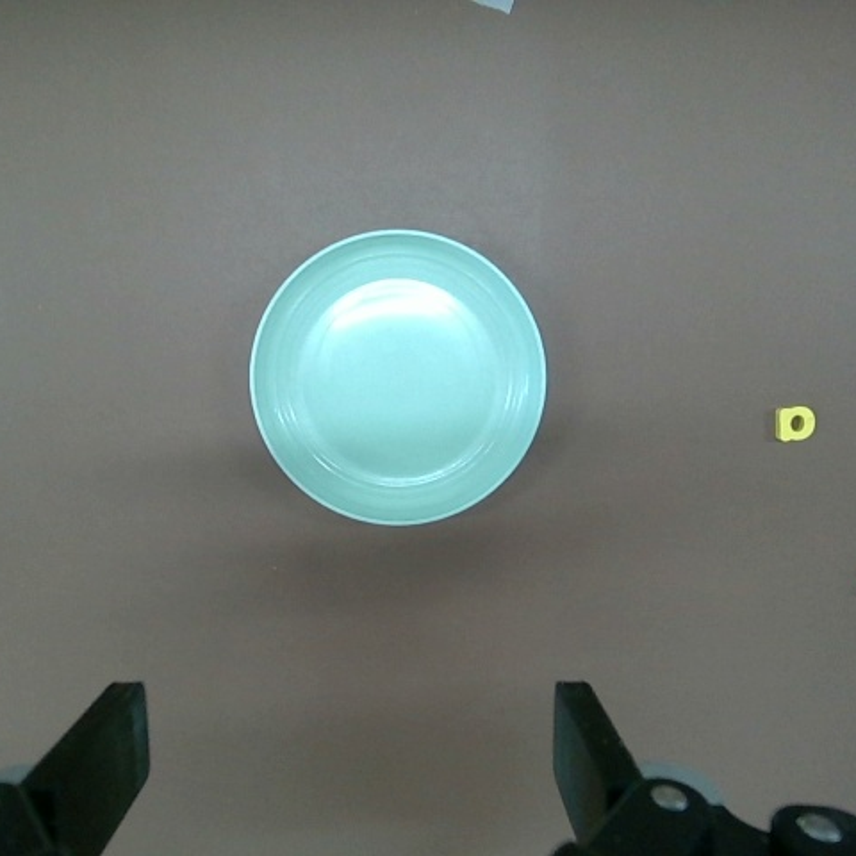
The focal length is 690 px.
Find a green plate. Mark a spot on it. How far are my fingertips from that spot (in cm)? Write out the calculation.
Where the fingertips would meet: pixel (352, 697), depth ≈ 16.4 cm
Green plate: pixel (400, 357), depth ≈ 47.9 cm
Ahead = object depth − fingertip depth = 47.9 − 16.4 = 31.5 cm
Right of the fingertips ≈ 1.3 cm
Down from the fingertips ≈ -11.6 cm
Straight-line distance = √(ahead² + right² + down²) = √(31.5² + 1.3² + (-11.6)²) = 33.6 cm
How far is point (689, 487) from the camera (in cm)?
49.9
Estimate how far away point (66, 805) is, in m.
0.12
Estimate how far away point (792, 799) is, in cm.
53.6
